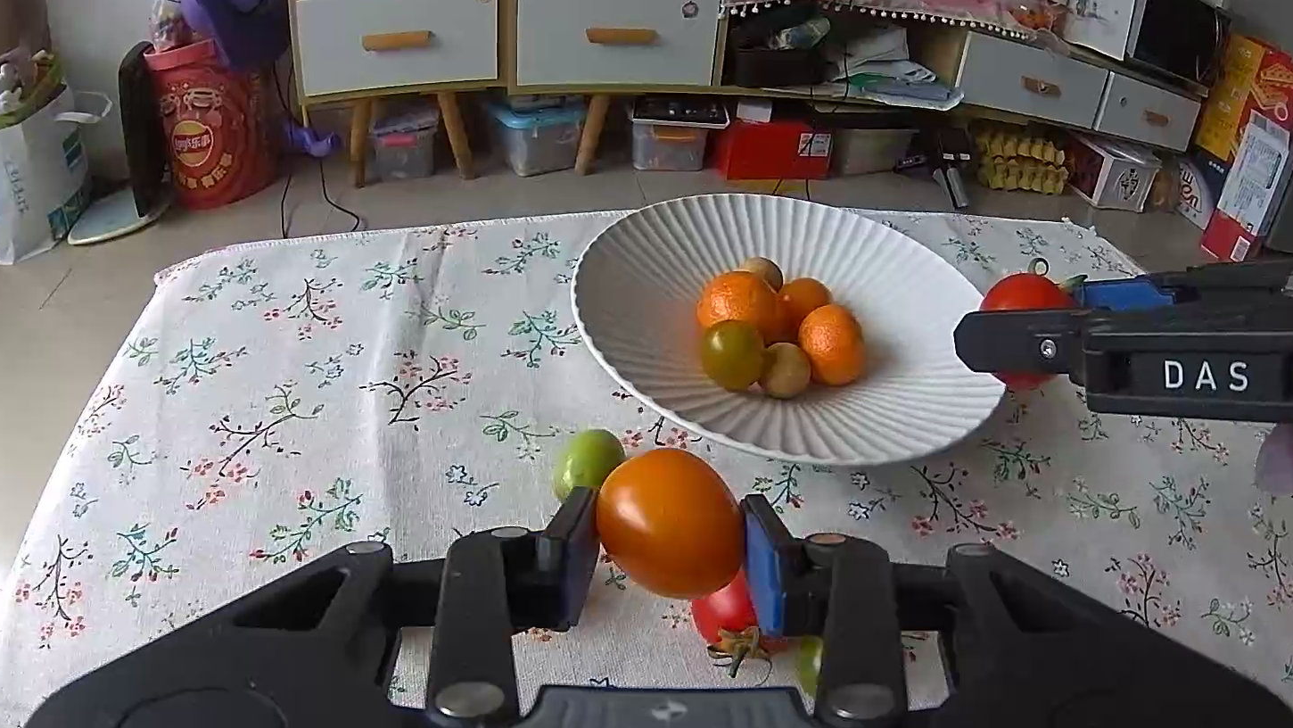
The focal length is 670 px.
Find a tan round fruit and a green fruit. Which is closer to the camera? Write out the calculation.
Tan round fruit: pixel (788, 368), depth ≈ 28.7 cm
Green fruit: pixel (596, 450), depth ≈ 24.7 cm
Compare the depths: 24.7 < 28.7
Closer to the camera: green fruit
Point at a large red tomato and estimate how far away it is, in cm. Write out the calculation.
Pixel: (670, 522)
Edges: (616, 468), (729, 581)
Span in pixels = sqrt((729 - 616)^2 + (581 - 468)^2) = 160 px
Actual span ≈ 3.5 cm
Distance from the camera = focal length * actual span / span in pixels = 670 * 3.5 / 160 = 14.7 cm
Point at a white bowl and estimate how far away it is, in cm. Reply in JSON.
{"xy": [918, 401], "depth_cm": 27.9}
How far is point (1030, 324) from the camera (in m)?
0.16
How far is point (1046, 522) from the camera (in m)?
0.26
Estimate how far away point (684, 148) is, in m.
1.26
